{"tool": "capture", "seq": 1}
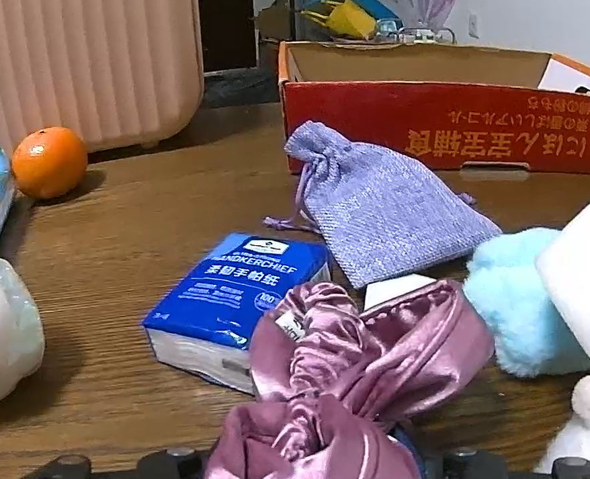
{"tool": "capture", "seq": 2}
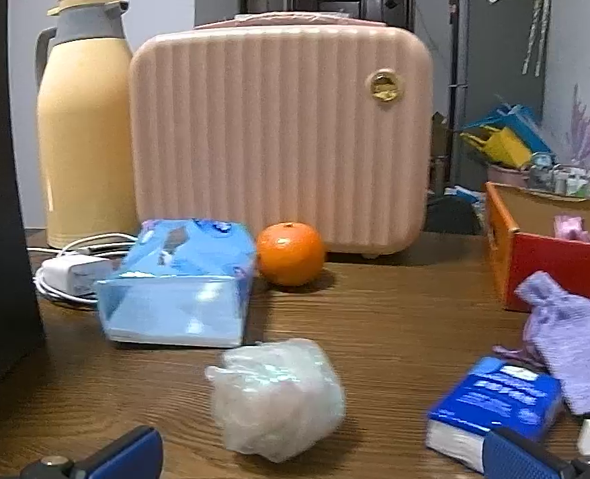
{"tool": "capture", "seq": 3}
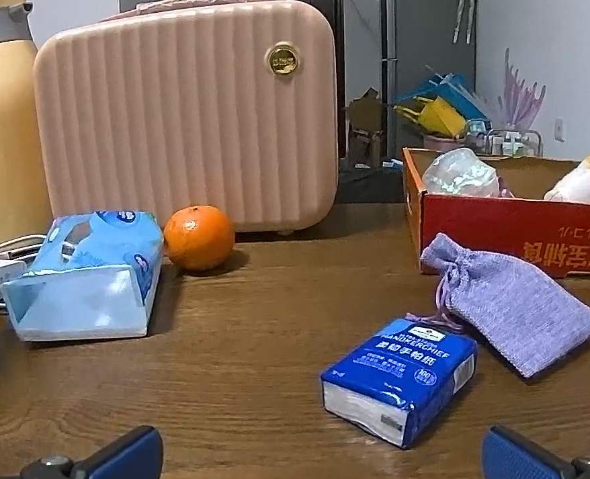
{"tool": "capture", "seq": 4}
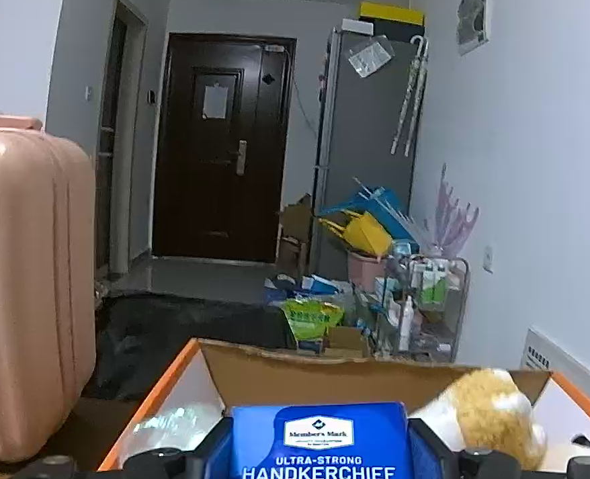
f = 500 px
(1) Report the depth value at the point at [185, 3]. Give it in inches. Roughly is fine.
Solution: 170 inches.
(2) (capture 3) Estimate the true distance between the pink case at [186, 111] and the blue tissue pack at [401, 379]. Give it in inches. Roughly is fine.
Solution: 13 inches.
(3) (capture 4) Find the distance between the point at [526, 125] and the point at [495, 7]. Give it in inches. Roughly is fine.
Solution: 25 inches.
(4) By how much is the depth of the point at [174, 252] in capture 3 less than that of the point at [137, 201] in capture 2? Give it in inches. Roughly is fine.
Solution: 4 inches.
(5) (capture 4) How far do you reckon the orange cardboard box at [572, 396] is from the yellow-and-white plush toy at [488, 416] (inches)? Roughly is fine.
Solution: 5 inches.
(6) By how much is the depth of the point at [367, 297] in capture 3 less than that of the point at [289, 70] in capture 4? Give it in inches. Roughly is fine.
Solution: 163 inches.
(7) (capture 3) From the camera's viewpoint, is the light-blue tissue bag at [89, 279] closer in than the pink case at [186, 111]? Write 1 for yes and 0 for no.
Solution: 1
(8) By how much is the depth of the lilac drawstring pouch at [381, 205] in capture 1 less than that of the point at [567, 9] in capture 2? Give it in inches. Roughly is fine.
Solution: 78 inches.
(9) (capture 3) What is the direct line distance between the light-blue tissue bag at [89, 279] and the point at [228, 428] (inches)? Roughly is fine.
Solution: 6 inches.
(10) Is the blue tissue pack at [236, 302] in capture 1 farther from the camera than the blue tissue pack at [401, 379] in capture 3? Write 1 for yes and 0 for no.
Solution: 0
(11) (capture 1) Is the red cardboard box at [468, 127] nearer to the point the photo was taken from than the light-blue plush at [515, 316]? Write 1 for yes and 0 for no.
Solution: 0
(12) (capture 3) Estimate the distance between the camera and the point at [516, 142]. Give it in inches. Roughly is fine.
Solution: 74 inches.
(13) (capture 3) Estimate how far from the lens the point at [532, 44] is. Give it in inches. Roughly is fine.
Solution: 78 inches.
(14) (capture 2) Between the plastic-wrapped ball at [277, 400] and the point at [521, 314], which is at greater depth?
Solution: The point at [521, 314].
